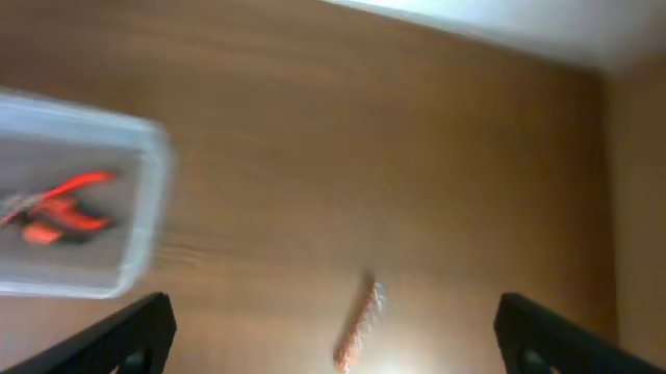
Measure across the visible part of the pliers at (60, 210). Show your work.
Real size ≈ 7.1 cm
Edge pixels: (54, 188), (70, 242)
Size in pixels = √((70 - 54)² + (242 - 188)²) = 56 px
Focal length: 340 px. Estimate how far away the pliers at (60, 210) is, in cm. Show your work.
Depth = focal length × real size / size in pixels = 340 × 7.1 / 56 = 43.1 cm
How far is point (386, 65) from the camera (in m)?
0.529
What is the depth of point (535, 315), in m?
0.077
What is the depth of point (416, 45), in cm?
54.4
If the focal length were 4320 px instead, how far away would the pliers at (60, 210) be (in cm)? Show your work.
Depth = focal length × real size / size in pixels = 4320 × 7.1 / 56 = 547.7 cm
